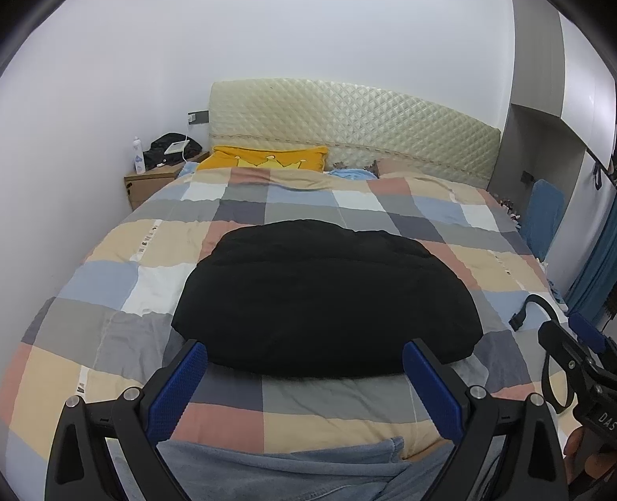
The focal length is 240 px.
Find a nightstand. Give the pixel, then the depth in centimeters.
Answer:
[151, 183], 113.2 centimeters

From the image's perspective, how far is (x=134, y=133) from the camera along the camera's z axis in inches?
43.44

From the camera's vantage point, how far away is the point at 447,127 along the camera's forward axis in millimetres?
1096

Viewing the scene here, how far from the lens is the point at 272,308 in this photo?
34.0cm

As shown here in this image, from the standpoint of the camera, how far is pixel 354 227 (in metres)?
0.782

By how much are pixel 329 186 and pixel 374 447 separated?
37.67 inches

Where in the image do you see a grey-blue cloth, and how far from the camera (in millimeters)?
[278,465], 215 millimeters

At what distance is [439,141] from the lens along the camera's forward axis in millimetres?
1147

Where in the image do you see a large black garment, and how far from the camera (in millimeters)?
[325,295], 354 millimeters

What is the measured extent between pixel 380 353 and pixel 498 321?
16.78 inches

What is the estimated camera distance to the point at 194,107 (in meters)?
1.269

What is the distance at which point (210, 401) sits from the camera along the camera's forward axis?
30.0cm

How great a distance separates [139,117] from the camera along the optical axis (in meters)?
1.108

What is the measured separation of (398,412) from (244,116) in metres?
1.450

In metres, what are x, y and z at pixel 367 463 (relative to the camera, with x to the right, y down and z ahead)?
(0.090, 0.311, 0.248)

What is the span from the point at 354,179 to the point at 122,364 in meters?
1.147

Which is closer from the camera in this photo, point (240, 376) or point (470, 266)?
point (240, 376)

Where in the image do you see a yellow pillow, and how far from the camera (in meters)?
(266,159), 1.129 meters

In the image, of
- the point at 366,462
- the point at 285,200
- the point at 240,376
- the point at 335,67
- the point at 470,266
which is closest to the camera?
the point at 366,462

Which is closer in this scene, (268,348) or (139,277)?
(268,348)

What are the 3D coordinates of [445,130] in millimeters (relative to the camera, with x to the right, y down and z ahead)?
(773, -701, 1109)

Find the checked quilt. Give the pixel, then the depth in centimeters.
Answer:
(111, 272), 50.5 centimeters
